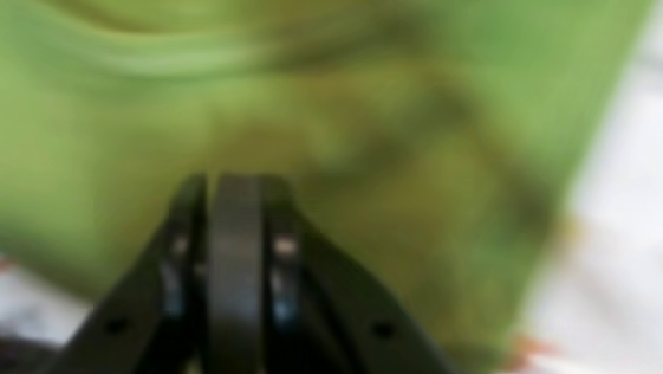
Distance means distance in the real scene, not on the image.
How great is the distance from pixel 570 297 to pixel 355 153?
61mm

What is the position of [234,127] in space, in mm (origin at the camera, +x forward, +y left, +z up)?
(180, 27, 16)

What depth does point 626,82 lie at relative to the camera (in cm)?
15.2

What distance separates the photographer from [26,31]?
199mm

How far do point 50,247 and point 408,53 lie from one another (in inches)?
4.80

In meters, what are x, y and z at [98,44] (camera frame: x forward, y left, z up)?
(0.192, 0.069, 0.042)

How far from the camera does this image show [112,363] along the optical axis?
7.3 cm

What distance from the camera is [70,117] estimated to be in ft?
0.640

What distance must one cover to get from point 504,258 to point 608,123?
36 mm

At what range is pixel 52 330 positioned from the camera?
19.2cm

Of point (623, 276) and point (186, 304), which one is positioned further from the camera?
point (623, 276)

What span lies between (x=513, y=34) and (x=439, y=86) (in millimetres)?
19

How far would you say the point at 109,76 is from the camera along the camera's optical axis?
191 millimetres

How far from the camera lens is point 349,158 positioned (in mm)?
169

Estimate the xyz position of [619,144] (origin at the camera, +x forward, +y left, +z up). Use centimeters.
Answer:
(15.2, -6.1, 0.8)

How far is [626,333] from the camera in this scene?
0.489 ft

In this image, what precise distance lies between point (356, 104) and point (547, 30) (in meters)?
0.045

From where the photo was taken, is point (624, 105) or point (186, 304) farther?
point (624, 105)

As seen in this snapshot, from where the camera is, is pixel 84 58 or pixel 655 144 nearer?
pixel 655 144

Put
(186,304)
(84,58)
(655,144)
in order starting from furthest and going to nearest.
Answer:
(84,58)
(655,144)
(186,304)

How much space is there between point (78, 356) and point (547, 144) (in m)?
0.118

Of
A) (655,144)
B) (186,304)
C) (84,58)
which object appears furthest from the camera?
(84,58)

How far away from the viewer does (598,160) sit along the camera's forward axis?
0.153 metres
